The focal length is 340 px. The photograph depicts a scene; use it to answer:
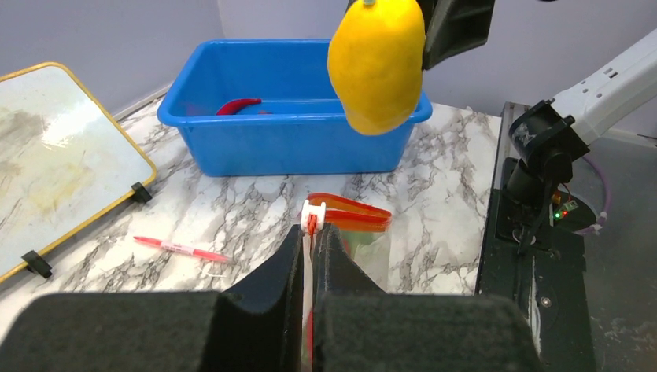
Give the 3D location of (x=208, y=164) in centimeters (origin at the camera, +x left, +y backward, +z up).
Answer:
(18.7, -53.5, 3.3)

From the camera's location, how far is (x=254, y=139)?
49.4cm

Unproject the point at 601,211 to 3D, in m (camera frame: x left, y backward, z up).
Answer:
(-0.417, -0.512, -0.040)

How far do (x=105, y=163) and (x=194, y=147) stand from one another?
124 mm

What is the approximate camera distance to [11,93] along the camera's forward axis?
0.439 m

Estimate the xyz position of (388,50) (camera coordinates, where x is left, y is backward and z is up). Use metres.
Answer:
(-0.033, -0.188, 0.075)

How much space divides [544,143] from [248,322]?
47.2cm

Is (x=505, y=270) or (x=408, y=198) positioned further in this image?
(x=408, y=198)

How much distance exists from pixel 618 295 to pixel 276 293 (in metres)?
0.506

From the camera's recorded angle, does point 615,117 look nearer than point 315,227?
No

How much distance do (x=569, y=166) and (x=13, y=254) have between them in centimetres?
68.1

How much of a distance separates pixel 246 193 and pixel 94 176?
20.8 cm

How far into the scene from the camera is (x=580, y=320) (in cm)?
38.2

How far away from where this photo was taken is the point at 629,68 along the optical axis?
0.375 metres

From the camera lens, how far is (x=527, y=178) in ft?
1.563

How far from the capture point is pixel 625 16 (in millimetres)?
581

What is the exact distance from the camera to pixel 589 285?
41.7 cm

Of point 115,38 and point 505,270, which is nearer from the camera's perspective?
point 505,270

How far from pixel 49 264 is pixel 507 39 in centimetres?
85.2

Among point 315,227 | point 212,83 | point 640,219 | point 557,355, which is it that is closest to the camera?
point 315,227

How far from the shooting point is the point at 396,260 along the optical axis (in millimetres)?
445

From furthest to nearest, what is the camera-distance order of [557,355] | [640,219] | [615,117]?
[640,219]
[615,117]
[557,355]

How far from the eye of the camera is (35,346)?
0.099 feet
